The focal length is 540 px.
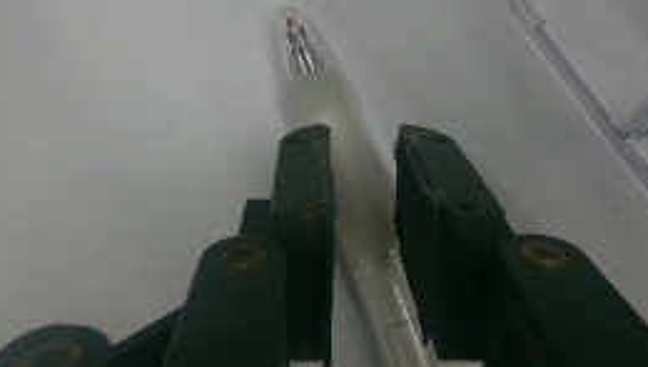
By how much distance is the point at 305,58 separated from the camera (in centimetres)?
11.6

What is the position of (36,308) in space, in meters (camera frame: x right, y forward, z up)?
(-0.060, 0.114, -0.026)

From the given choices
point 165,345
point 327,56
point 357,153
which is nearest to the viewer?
point 165,345

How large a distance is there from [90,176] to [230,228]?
0.105ft

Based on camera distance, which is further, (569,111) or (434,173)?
(569,111)

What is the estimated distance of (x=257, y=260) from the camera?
6.8 centimetres

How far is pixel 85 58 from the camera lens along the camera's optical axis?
0.116 m

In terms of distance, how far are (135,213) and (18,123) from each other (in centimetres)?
3.2

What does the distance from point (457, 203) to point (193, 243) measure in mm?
63

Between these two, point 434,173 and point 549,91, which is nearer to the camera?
point 434,173

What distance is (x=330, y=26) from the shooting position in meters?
0.119

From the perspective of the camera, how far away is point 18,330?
0.372 feet

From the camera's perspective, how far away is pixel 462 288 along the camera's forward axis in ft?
0.242

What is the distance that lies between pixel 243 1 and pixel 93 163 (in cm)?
4.8

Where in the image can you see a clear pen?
(325, 91)

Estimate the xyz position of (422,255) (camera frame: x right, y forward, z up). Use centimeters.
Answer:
(1.4, 8.0, -1.0)

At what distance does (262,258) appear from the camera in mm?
69

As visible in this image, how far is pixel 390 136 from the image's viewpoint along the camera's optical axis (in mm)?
117
